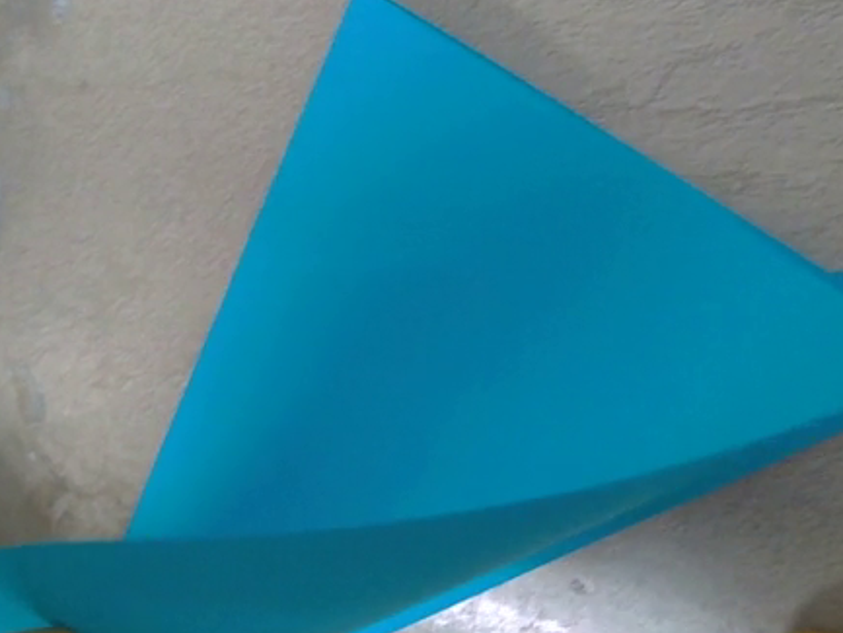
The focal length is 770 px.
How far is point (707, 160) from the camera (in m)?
0.087
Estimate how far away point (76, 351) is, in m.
0.147
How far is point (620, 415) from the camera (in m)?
0.093
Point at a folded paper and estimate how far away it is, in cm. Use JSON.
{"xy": [524, 415], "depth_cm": 9.9}
